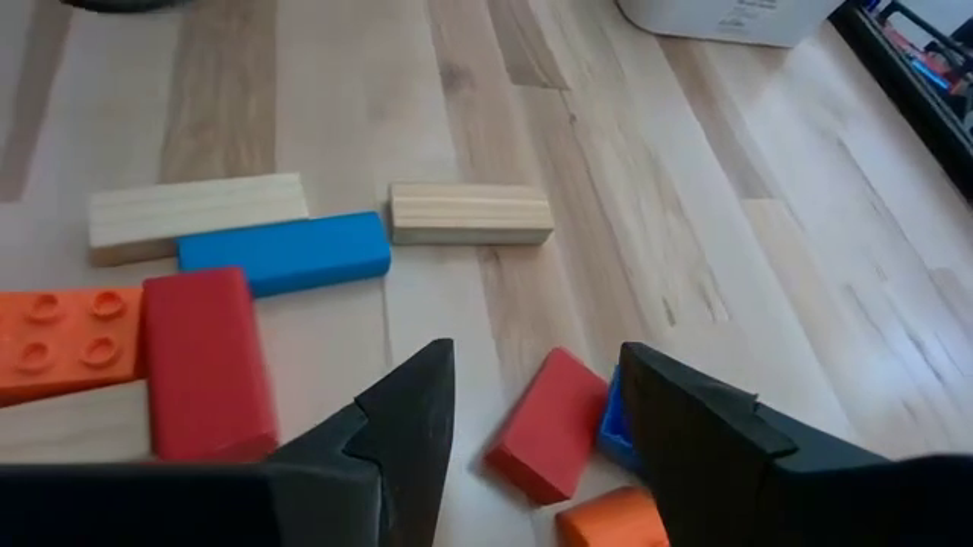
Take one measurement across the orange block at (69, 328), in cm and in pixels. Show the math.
Real size ≈ 3.3 cm
Edges: (67, 290), (73, 391)
Apparent size = sqrt((73 - 67)^2 + (391 - 290)^2) = 101 px
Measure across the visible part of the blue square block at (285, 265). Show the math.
Real size ≈ 2.6 cm
Edges: (280, 224), (289, 290)
Apparent size = sqrt((289 - 280)^2 + (290 - 224)^2) = 67 px
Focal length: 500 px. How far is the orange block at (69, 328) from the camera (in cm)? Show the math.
Depth = focal length * real size / apparent size = 500 * 3.3 / 101 = 16.3 cm
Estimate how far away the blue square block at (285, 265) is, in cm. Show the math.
Depth = focal length * real size / apparent size = 500 * 2.6 / 67 = 19.4 cm
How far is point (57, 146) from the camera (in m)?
0.201
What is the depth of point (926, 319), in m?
0.296
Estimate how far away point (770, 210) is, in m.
0.307
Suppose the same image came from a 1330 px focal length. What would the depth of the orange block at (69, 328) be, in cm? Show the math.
Depth = focal length * real size / apparent size = 1330 * 3.3 / 101 = 43.5 cm
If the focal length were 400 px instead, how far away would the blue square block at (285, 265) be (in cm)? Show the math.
Depth = focal length * real size / apparent size = 400 * 2.6 / 67 = 15.5 cm
